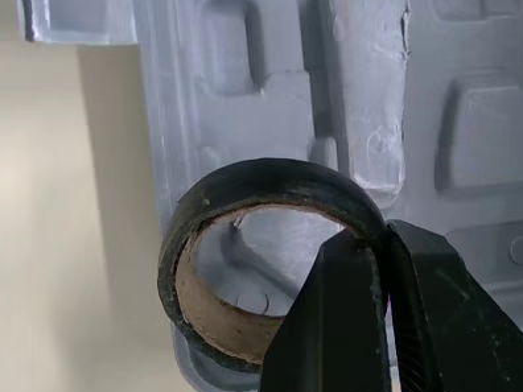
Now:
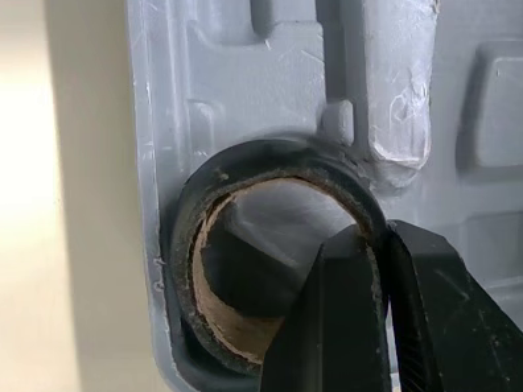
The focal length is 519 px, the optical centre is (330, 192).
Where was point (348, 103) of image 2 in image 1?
[332, 140]
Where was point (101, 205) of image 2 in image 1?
[129, 233]
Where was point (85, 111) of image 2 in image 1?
[113, 157]
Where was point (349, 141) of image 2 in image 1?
[334, 172]
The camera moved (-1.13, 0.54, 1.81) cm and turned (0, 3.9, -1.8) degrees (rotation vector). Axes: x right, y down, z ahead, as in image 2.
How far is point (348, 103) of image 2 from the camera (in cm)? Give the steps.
Match in image 1: (332, 140)
Lens distortion: small
Corrected for the turn = (332, 140) rotated by (0, -3.9, 1.8) degrees = (298, 139)
Disparity in x = 298 − 348 = -50 px
Pixels from centre = 298 − 330 = -32 px
Depth = (focal length × move right − pixels from centre × move ahead) ÷ disparity = (519 × (-1.13) − (-32) × 1.81) ÷ (-50) = (-586.47 − (-57.92)) ÷ (-50) = -528.55 ÷ (-50) = 10.6 cm
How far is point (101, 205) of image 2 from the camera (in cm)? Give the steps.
Match in image 1: (129, 233)
Lens distortion: small
Corrected for the turn = (129, 233) rotated by (0, -3.9, 1.8) degrees = (86, 227)
Disparity in y = 227 − 205 = 22 px
Pixels from centre = 227 − 192 = 35 px
Depth = (focal length × move down − pixels from centre × move ahead) ÷ disparity = (519 × 0.54 − 35 × 1.81) ÷ 22 = (280.26 − 63.35) ÷ 22 = 216.91 ÷ 22 = 9.9 cm
